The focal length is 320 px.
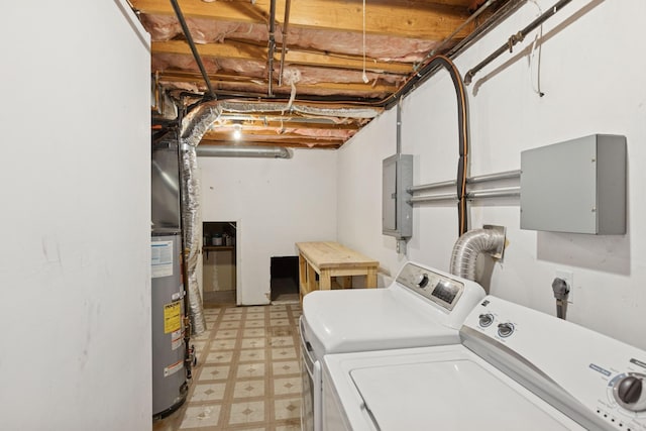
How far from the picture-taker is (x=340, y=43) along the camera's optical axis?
1.89 meters

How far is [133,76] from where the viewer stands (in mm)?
1357

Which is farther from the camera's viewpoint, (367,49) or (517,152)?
(367,49)

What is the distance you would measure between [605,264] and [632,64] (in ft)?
1.99

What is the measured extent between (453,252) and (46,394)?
1532 millimetres

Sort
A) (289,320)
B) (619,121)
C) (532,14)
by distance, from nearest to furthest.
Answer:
1. (619,121)
2. (532,14)
3. (289,320)

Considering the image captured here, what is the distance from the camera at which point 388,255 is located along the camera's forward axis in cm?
277

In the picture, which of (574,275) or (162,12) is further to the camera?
(162,12)

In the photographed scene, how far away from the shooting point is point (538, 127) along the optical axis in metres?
1.24

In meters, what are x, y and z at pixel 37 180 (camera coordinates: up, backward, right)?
(0.09, -0.79, -0.71)

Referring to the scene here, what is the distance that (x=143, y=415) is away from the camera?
1.49 m

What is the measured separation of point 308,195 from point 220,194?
1.27m

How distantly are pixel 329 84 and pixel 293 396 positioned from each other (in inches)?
96.3

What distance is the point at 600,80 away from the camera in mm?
1015

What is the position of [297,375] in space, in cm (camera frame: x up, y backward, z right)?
(-135, -266, -22)

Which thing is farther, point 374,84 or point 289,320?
point 289,320

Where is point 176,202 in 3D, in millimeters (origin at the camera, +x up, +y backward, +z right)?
(119, -2848, -1327)

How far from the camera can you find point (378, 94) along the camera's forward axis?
2730 mm

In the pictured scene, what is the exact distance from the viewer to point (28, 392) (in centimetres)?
75

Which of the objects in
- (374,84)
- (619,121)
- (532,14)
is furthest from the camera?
(374,84)

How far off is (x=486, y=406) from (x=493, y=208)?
0.90 metres

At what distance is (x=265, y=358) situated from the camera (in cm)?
296

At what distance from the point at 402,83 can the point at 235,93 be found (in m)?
1.36
